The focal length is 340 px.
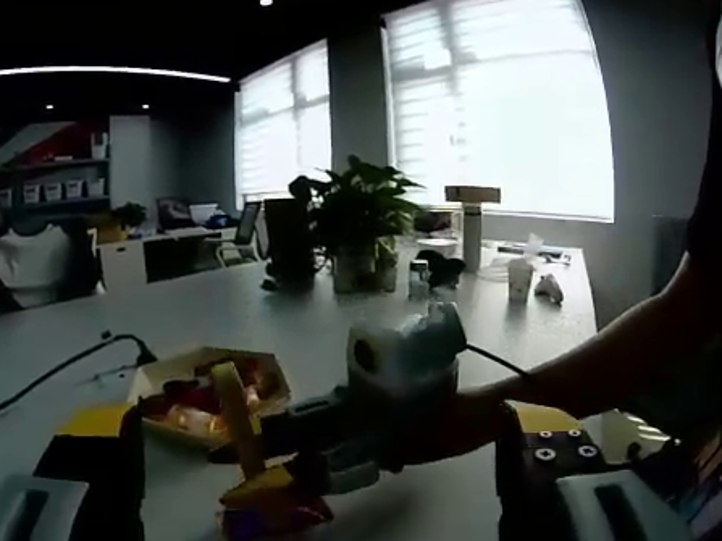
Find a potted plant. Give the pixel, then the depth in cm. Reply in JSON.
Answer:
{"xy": [352, 207], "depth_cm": 88.9}

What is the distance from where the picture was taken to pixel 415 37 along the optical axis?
223.6cm

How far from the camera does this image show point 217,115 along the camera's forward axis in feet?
12.905

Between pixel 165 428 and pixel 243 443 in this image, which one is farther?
pixel 165 428

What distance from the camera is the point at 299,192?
0.958 m

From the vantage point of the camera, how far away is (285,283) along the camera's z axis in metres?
0.981

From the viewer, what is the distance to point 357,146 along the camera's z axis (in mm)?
2752

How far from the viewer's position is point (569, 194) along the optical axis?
1901mm

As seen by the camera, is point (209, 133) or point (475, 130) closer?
point (475, 130)

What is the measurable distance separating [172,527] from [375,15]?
3210 millimetres

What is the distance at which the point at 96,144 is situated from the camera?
3.339m

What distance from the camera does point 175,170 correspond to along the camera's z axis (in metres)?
4.432

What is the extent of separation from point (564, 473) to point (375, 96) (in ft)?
9.494

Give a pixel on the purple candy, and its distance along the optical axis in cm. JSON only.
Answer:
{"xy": [259, 527], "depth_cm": 19.2}

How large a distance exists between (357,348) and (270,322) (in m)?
0.476

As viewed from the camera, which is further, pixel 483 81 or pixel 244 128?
pixel 244 128

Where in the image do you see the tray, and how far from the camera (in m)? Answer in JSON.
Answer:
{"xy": [265, 362], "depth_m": 0.442}

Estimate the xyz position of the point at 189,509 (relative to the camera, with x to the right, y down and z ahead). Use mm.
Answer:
(-135, 204, 205)

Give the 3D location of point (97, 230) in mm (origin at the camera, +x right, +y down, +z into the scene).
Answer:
(-2101, -315, 2114)

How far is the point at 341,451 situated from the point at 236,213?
4147mm
